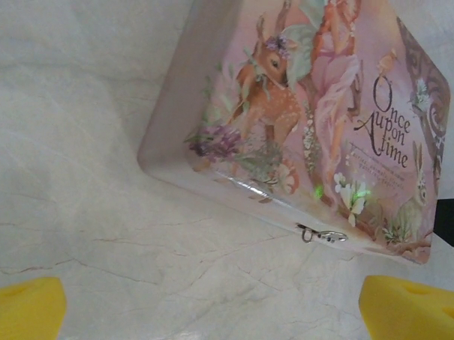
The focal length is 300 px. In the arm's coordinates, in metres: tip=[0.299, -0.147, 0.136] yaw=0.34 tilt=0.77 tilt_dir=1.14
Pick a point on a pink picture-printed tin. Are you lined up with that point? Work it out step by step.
Pink picture-printed tin: at (299, 115)
Spot straight below the gripper: (108, 246)
Error right in the picture ~ 0.079 m
Error up in the picture ~ 0.076 m
Picture right, in the arm's axes = (cos(yaw), sin(yaw)) = (cos(0.34), sin(0.34)) = (0.943, 0.333)
Picture up, in the arm's axes = (-sin(yaw), cos(yaw)) = (-0.333, 0.943)
Move = error right * picture right + error up * picture up = 0.079 * (0.943, 0.333) + 0.076 * (-0.333, 0.943) = (0.049, 0.098) m
Goal = tip + move = (0.299, -0.147) + (0.049, 0.098) = (0.348, -0.049) m
Distance to move = sqrt(0.049**2 + 0.098**2) = 0.110 m
Lined up (within 0.02 m)? 0.110 >= 0.02, so no
